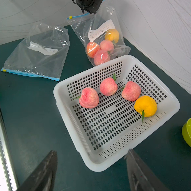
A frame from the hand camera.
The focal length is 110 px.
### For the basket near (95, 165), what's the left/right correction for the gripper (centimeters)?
Right: 1.1 centimeters

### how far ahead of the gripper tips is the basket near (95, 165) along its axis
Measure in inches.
3.9 inches

